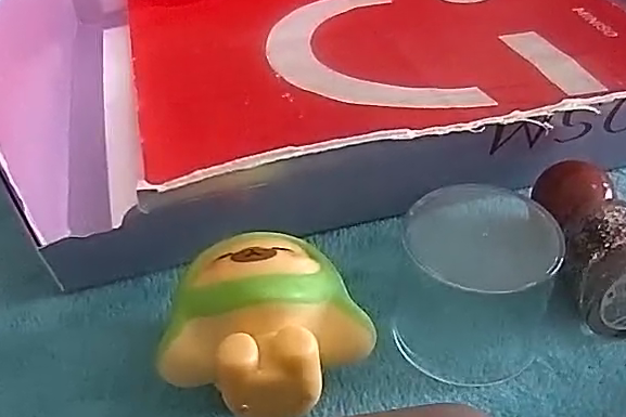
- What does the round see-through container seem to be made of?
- Clear plastic
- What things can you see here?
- A box, a small toy figure, a clear round container, a shiny ball-like object and a speckled jar-like item on a fuzzy cloth.
- what depth is the item near (392, 43) at
Answer in m.
- Roughly 0.288 metres from the viewpoint.
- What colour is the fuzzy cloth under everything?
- Teal blue
- I'm about to grab the yellow-green toy near (262, 320). How wide is it in m?
- 0.040 metres, roughly.
- Compare the yellow-green toy near (262, 320) with the glitter jar near (620, 265): which one is closer to the camera?
- the yellow-green toy
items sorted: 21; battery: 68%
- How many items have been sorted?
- 21 items
